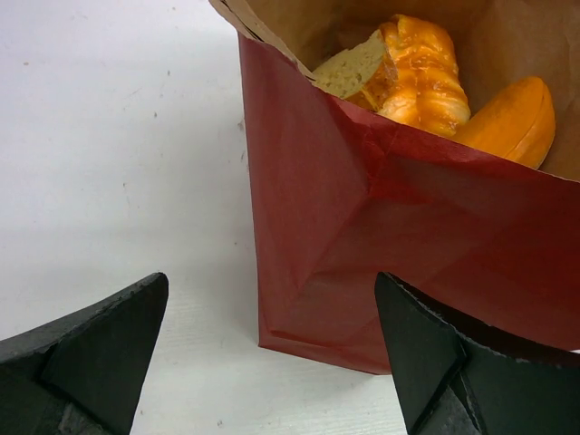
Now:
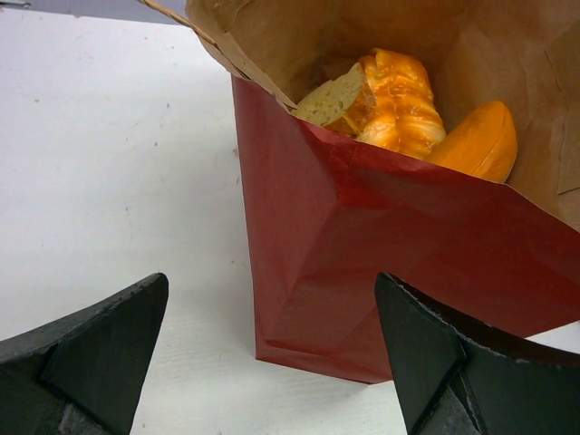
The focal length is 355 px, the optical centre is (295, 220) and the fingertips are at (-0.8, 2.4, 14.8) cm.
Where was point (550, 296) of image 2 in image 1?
out of view
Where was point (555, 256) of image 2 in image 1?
out of view
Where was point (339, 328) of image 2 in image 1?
[351, 324]
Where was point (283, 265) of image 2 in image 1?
[293, 258]
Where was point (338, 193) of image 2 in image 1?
[369, 184]
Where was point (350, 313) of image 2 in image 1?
[365, 310]
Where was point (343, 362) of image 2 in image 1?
[351, 354]
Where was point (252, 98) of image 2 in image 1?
[264, 67]
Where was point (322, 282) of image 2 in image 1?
[338, 278]
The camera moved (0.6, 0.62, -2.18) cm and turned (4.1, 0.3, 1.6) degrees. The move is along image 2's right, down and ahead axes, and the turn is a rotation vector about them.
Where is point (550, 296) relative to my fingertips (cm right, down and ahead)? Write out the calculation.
In image 1: out of view, so can't triangulate
Depth ≈ 15.2 cm
Right of the camera ≈ 11.1 cm
Down from the camera ≈ 3.3 cm
From the fingertips = (right, down, depth) − fingertips = (11.1, 3.3, 15.2) − (-0.8, 2.4, 14.8) = (11.9, 0.9, 0.4) cm
Between the fingers? no
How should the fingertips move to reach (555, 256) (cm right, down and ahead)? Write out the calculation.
In image 1: out of view, so can't triangulate
Depth ≈ 13.2 cm
Right of the camera = (x − centre x) × depth / focal length = (555 − 295) × 13.2 / 355 = 9.7 cm
Down from the camera = (y − centre y) × depth / focal length = (256 − 220) × 13.2 / 355 = 1.3 cm
From the fingertips = (right, down, depth) − fingertips = (9.7, 1.3, 13.2) − (-0.8, 2.4, 14.8) = (10.5, -1.1, -1.6) cm
Between the fingers? no
